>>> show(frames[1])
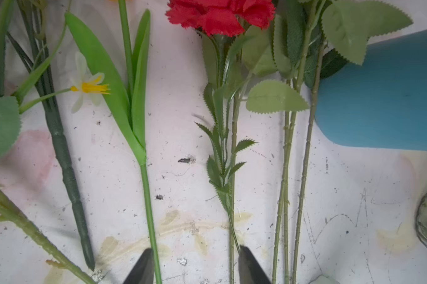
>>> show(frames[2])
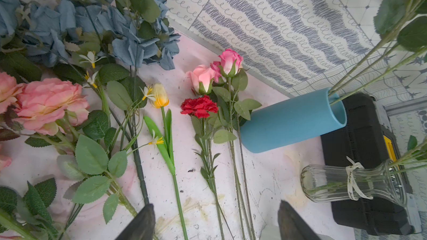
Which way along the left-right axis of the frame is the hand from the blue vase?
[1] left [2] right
[1] left

